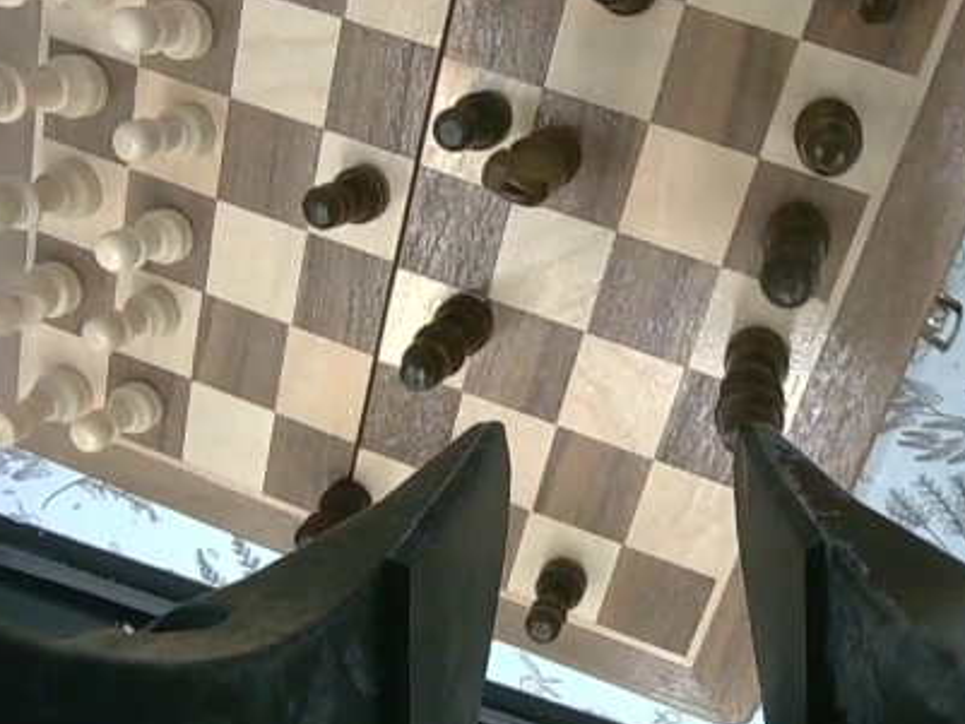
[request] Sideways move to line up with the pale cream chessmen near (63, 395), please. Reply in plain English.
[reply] The TCP must translate sideways to align with the pale cream chessmen near (63, 395), by 178 millimeters to the left.
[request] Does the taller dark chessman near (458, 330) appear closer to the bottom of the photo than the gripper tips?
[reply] No.
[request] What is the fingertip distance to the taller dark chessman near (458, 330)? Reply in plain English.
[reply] The taller dark chessman near (458, 330) lies roughly 114 millimeters from the fingertips.
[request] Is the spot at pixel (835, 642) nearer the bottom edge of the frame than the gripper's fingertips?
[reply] Yes.
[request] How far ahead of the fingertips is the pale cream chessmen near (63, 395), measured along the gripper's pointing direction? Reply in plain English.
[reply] Only counting the approach direction, the pale cream chessmen near (63, 395) is forward of the fingertip plane by 96 millimeters.
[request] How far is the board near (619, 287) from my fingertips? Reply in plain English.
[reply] The board sits 115 millimeters from the gripper's fingertips.
